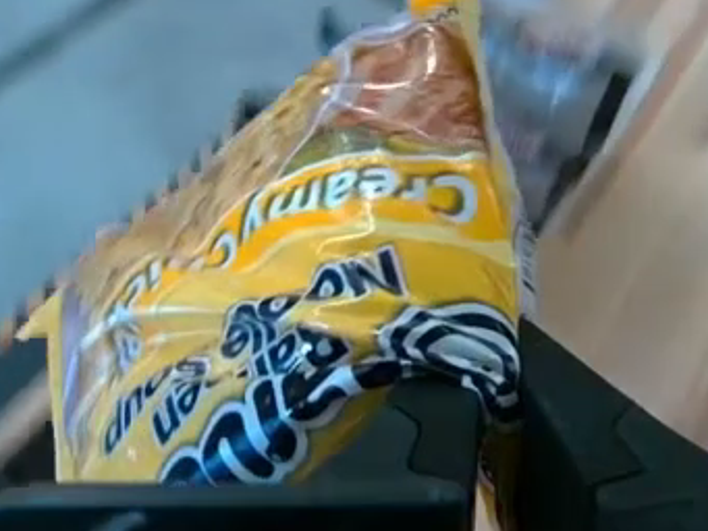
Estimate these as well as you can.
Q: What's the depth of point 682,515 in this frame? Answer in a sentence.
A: Its depth is about 1.7 inches.
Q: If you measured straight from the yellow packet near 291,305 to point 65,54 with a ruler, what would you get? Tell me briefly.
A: roughly 74.1 inches
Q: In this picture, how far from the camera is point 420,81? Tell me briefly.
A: 4.7 inches.
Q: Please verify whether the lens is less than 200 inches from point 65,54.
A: Yes.
